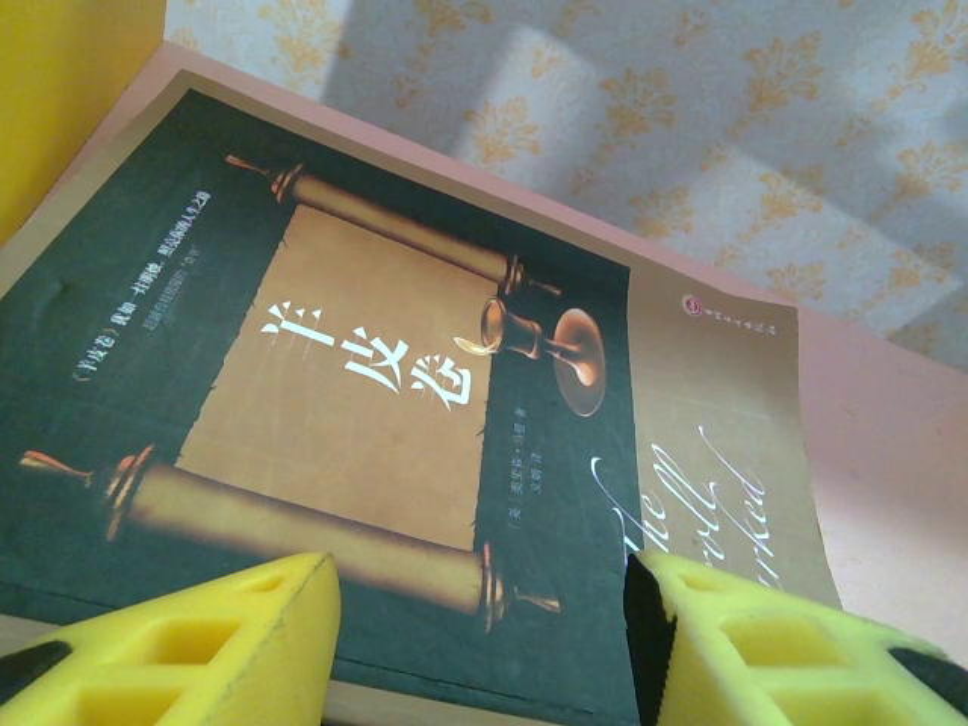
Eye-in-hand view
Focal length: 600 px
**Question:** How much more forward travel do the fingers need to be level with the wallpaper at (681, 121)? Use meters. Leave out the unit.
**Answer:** 0.375

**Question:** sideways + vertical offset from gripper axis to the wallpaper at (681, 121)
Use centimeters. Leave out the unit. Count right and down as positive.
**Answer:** [+13.5, -4.5]

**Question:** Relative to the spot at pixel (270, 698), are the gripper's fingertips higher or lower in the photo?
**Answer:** higher

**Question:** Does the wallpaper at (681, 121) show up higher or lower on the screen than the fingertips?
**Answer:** higher

